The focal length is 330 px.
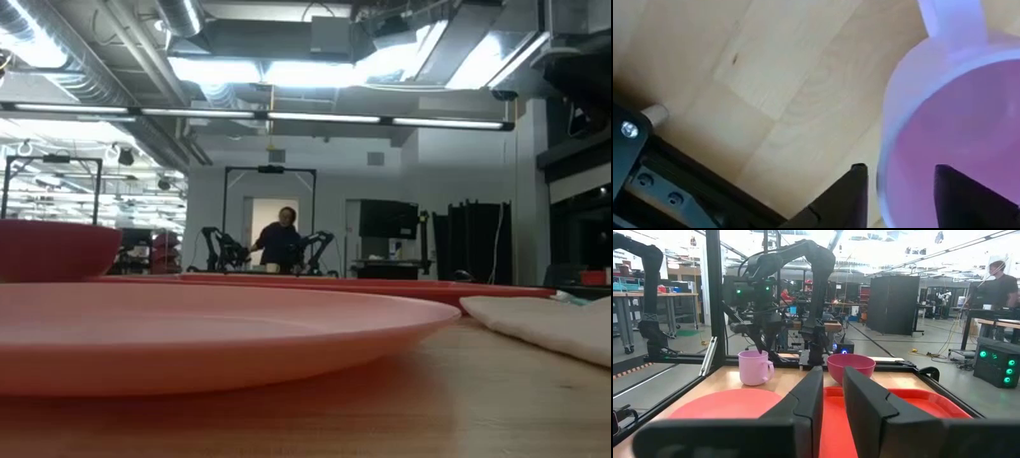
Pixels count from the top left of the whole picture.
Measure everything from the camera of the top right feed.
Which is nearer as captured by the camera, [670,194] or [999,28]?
[999,28]

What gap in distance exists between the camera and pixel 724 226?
214 millimetres

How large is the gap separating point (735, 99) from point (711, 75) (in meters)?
0.020

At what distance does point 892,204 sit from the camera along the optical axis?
10.6 centimetres

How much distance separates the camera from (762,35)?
196 millimetres

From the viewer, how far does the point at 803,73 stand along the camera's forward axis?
7.87 inches

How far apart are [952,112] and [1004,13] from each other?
0.208 feet

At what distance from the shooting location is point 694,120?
0.222 m

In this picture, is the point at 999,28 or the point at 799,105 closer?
the point at 999,28

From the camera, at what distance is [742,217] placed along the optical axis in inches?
8.74

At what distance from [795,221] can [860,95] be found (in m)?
0.138

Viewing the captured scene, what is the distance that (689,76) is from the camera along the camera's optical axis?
212 mm

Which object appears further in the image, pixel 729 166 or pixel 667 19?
pixel 729 166

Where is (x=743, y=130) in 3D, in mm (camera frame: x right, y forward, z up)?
(-46, 220, -11)

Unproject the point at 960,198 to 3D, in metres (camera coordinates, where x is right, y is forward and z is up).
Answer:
(0.035, 0.075, -0.020)

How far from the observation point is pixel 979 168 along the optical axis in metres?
0.155

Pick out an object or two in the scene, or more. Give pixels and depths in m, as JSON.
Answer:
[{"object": "pale pink plastic mug", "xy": [1019, 155], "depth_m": 0.143}]

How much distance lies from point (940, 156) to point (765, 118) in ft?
0.360
